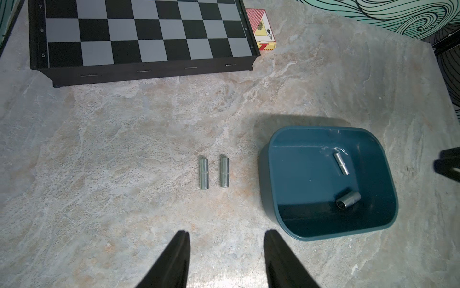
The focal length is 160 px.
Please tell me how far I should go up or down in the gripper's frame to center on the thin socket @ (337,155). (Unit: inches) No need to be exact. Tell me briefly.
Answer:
Shift 3 in down.
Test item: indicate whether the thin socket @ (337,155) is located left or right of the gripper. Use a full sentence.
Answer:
Aligning the TCP with the thin socket @ (337,155) requires a shift to the right.
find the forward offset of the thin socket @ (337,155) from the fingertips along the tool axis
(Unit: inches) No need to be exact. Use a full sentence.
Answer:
The forward offset of the thin socket @ (337,155) from the gripper's fingertips along the tool axis is 9 in.
